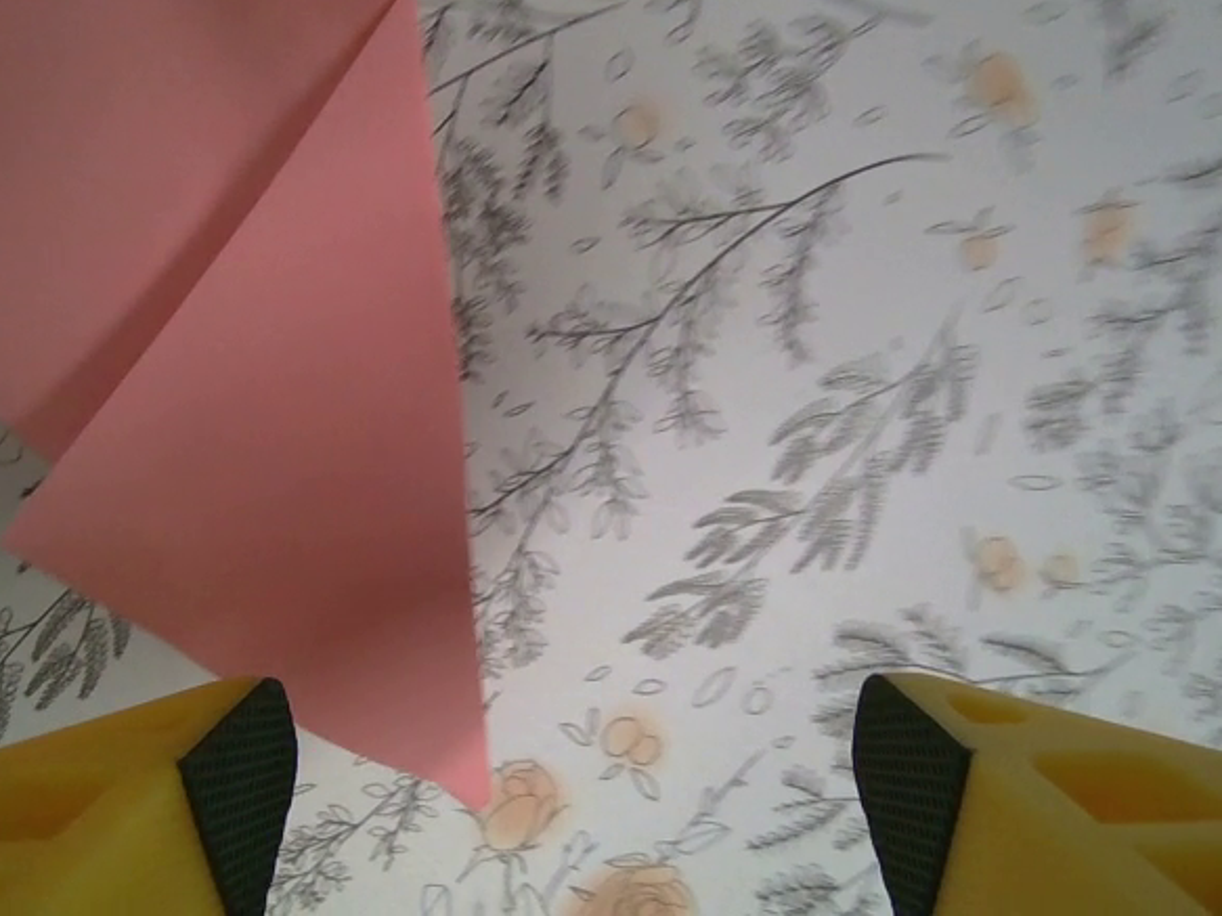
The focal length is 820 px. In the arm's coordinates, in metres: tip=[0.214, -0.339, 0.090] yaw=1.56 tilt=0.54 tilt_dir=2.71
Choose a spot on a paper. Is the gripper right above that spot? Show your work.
Paper: pixel (195, 298)
Spot straight below the gripper: (482, 595)
Error right in the image ≈ -0.053 m
Error up in the image ≈ 0.056 m
Image right, in the arm's axes = (cos(yaw), sin(yaw)) = (cos(1.56), sin(1.56)) = (0.011, 1.000)
Image up, in the arm's axes = (-sin(yaw), cos(yaw)) = (-1.000, 0.011)
Move = error right × image right + error up × image up = -0.053 × (0.011, 1.000) + 0.056 × (-1.000, 0.011) = (-0.057, -0.052) m
New position = tip + move = (0.214, -0.339) + (-0.057, -0.052) = (0.157, -0.391) m
Distance to move = √((-0.057)² + (-0.052)²) = 0.077 m
Lined up (within 0.02 m)? 0.077 ≥ 0.02, so no
